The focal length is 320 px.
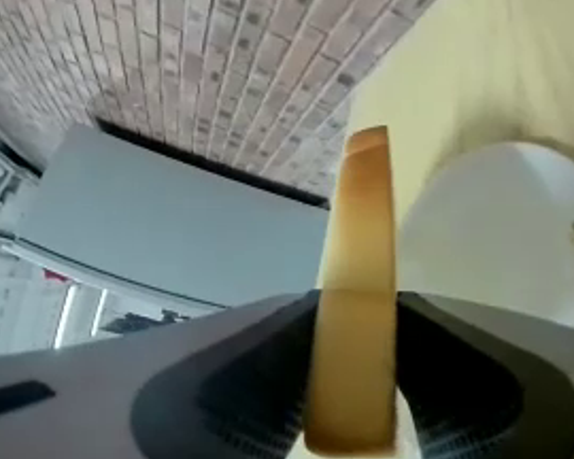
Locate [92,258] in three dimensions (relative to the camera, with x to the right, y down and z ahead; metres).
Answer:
(-0.731, 0.131, 1.192)

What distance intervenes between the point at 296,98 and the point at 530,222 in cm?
77.4

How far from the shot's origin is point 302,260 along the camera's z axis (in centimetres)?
145.3

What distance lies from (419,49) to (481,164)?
0.198 metres

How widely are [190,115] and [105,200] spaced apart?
0.504m

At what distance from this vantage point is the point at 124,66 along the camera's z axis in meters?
0.864

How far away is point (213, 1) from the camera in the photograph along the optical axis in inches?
21.35

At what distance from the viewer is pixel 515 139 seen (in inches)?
5.43

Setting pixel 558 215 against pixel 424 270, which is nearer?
pixel 558 215

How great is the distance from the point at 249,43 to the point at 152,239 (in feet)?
2.924

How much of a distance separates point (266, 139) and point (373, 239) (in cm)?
102.8

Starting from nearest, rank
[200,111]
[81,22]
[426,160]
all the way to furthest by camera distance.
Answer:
[426,160] → [81,22] → [200,111]

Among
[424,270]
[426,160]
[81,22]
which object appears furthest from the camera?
[81,22]

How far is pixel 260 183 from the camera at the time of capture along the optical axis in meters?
1.542

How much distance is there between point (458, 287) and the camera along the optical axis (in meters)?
0.159

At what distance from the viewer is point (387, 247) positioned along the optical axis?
0.108 metres

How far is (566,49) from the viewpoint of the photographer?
0.351ft

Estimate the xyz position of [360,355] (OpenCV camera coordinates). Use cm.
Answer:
(2.1, 3.9, 9.7)

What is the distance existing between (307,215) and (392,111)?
1198 mm

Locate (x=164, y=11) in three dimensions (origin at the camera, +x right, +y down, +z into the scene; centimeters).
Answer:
(-29.3, -45.9, 60.1)

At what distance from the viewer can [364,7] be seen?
465mm

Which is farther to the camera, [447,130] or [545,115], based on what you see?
[447,130]

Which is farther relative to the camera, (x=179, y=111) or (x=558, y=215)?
(x=179, y=111)
